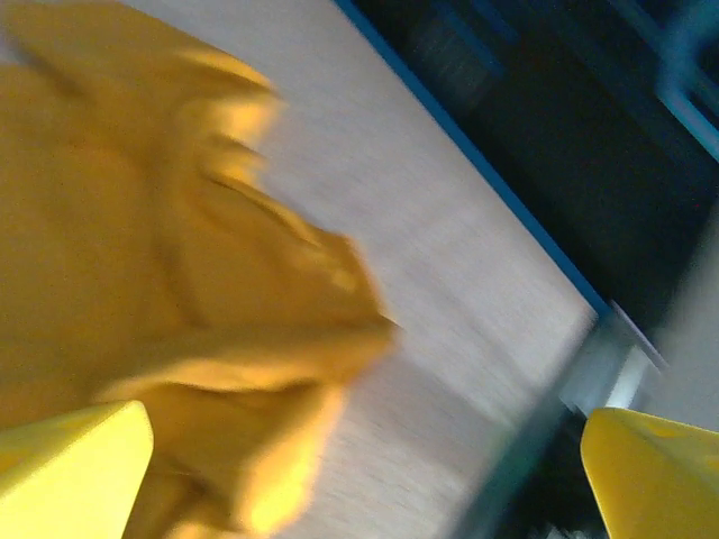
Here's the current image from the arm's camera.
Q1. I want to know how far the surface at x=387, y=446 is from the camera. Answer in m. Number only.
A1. 0.352

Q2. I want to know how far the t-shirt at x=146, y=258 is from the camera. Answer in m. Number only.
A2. 0.324

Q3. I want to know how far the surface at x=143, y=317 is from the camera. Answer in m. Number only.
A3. 0.299

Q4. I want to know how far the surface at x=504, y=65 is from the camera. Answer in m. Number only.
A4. 0.583

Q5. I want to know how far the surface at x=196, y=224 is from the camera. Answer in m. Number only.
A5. 0.345

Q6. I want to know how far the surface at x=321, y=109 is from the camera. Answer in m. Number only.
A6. 0.519

